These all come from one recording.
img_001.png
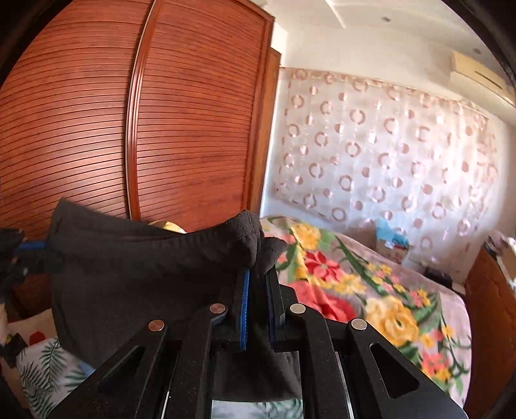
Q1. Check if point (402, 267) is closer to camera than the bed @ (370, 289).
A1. No.

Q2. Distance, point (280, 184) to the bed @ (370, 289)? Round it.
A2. 1.6 m.

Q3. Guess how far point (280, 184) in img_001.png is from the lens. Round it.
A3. 2.2 m.

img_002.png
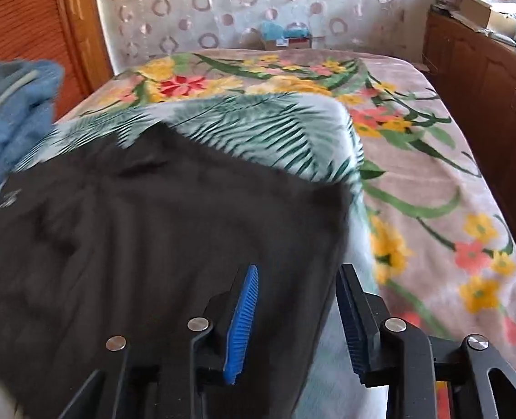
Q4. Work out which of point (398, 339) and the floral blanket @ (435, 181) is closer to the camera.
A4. Point (398, 339).

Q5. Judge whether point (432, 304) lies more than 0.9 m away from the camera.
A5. No.

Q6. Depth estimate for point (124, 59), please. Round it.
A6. 2.0 m.

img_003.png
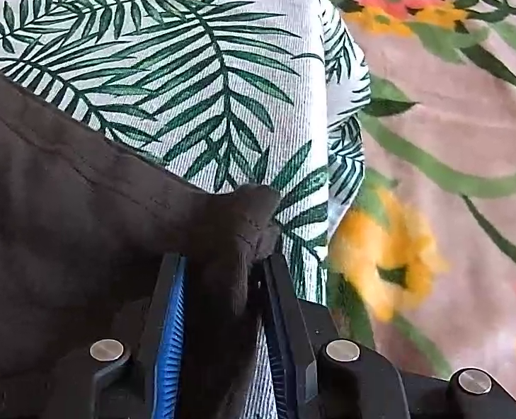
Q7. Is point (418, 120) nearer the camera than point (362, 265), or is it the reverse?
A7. Point (362, 265).

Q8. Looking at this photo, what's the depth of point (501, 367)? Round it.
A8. 0.4 m.

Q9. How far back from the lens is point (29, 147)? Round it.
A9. 0.2 m.

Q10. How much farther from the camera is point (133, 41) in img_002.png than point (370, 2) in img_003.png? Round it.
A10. 1.2 m.

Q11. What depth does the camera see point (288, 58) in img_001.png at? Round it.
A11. 1.7 m.

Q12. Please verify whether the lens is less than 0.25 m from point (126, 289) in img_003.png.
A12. Yes.

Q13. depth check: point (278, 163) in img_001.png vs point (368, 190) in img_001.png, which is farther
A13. Point (278, 163) in img_001.png.

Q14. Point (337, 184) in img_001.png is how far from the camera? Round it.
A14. 1.8 m.

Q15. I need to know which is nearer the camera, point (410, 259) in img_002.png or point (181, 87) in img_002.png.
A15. Point (410, 259) in img_002.png.

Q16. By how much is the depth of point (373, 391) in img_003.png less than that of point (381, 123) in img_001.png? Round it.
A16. 1.3 m.

